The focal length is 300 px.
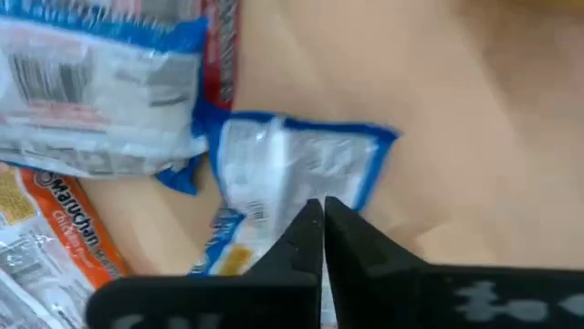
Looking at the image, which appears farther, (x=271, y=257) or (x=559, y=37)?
(x=559, y=37)

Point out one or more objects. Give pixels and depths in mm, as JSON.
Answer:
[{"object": "small blue-and-white packet", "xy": [301, 164], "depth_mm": 186}]

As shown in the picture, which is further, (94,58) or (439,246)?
(439,246)

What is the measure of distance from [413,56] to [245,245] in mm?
177

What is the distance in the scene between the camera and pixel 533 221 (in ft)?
0.721

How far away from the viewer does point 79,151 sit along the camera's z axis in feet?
0.572

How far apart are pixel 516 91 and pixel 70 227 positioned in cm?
33.8

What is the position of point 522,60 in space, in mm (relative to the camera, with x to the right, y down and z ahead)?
(160, -73, 203)

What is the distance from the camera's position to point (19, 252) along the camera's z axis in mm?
207

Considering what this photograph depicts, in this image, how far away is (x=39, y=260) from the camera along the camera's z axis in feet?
0.682

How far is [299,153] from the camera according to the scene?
0.184 meters

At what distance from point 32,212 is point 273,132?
18.2 centimetres

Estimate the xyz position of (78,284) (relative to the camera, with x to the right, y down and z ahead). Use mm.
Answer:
(-153, 85, 210)

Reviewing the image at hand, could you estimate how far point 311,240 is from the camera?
7.2 centimetres

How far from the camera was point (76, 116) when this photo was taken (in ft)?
0.527

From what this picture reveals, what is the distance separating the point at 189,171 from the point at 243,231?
0.230 ft

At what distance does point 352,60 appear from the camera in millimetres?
212

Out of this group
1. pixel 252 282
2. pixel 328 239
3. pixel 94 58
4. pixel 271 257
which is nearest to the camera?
pixel 252 282
